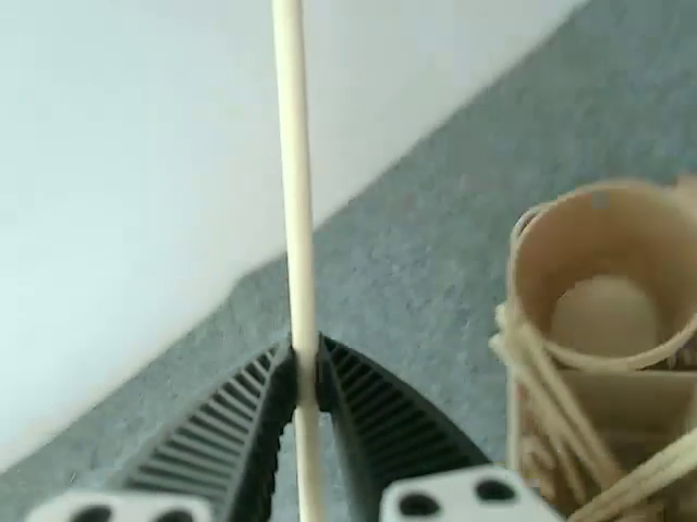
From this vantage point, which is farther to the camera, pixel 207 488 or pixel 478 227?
pixel 478 227

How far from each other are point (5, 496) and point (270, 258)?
42.3 centimetres

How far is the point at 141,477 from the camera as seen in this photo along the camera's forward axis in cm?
8.0

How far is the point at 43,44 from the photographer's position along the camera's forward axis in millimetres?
329

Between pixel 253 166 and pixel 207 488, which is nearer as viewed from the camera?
pixel 207 488

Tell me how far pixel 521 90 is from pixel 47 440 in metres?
0.64

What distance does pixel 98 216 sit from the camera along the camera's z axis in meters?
0.46

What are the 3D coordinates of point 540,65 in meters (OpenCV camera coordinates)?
(0.182, -0.184, 0.462)

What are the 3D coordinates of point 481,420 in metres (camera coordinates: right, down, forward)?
(0.099, 0.116, 0.362)

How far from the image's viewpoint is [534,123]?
44.2cm

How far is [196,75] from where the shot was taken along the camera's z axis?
0.39 metres

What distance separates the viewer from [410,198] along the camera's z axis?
474 millimetres

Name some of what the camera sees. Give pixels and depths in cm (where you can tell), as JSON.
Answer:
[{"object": "stacked paper cups", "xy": [601, 273]}, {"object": "pale wall", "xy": [131, 162], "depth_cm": 42.5}, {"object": "single wooden chopstick", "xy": [291, 207]}]

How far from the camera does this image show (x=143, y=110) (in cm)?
39.3

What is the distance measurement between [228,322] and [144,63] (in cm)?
26.5

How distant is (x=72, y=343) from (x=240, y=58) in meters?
0.38

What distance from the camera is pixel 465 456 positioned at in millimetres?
84
